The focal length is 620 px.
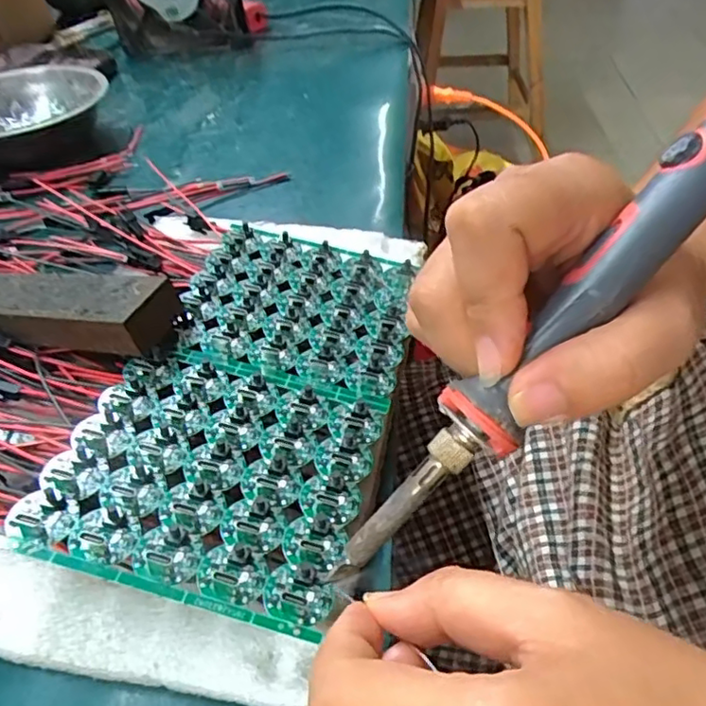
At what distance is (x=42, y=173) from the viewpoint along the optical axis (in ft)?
1.467

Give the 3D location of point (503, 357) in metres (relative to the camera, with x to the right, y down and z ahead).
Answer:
(0.042, 0.001, 0.171)

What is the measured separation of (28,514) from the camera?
0.662 feet

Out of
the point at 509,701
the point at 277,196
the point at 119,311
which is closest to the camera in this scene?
the point at 509,701

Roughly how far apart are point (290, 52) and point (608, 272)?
1.699 ft

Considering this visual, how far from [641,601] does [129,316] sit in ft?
0.815

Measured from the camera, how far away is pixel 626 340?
0.164 metres

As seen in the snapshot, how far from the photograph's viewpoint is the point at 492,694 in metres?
0.120

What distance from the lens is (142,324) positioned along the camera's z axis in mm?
252

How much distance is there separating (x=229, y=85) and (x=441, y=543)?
0.426 m

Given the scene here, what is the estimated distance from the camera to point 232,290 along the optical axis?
300mm

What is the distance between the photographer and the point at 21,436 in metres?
0.241

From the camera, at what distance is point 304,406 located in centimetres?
24.9

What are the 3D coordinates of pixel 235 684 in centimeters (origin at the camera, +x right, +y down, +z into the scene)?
(-3.6, 10.1, 18.7)

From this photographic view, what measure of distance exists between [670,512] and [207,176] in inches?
13.77

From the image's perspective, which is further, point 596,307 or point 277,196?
point 277,196

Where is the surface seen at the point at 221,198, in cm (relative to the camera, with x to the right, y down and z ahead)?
(-8.7, -10.2, 41.3)

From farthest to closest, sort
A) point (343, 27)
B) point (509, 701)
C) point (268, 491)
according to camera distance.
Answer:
1. point (343, 27)
2. point (268, 491)
3. point (509, 701)

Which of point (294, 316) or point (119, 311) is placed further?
point (294, 316)

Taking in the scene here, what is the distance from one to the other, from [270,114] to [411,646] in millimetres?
438

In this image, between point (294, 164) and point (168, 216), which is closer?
point (168, 216)

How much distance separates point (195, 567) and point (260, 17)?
598 mm

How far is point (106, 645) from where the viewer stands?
7.78 inches
